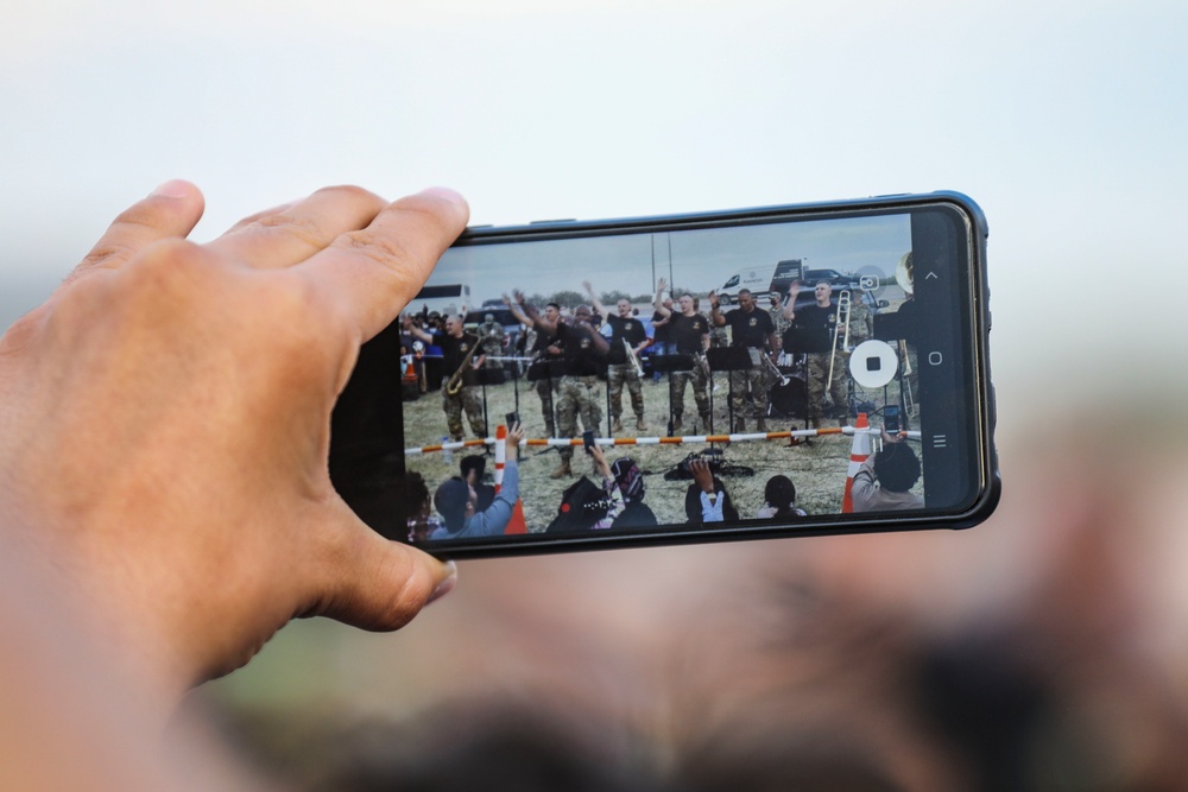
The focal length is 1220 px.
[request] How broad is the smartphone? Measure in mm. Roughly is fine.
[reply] 78 mm
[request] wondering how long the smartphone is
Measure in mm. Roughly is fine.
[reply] 156 mm
